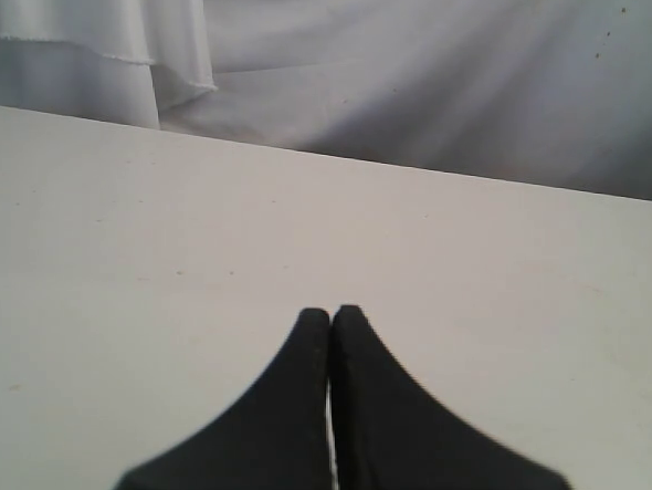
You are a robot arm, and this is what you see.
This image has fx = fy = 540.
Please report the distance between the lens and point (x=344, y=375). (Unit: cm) Around 9.4 cm.
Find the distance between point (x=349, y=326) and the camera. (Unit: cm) Around 10.7 cm.
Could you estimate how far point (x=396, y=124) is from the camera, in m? 0.833 m from the camera.
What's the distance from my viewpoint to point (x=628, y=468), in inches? Estimated at 13.2 in.
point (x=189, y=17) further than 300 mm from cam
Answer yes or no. yes
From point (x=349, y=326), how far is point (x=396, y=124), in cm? 76.1 cm or so.
